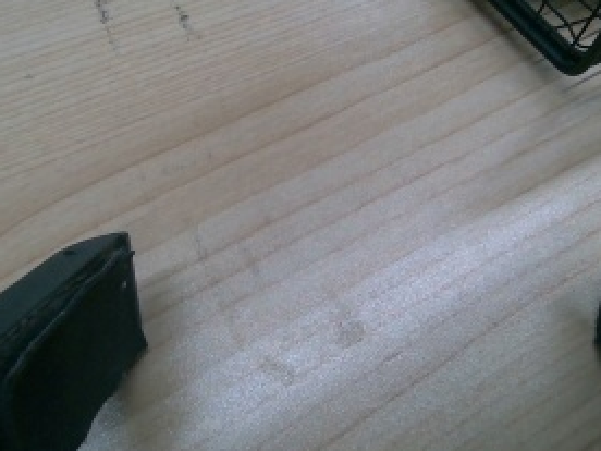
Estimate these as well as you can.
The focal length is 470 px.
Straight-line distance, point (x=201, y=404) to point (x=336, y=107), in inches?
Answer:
3 in
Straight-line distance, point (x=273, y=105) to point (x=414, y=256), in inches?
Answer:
2 in
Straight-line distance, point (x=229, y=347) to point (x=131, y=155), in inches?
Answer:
2 in
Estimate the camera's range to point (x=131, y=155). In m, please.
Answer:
0.12 m
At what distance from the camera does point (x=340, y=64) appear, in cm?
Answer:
13 cm
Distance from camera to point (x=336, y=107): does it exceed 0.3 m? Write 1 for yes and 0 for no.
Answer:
0
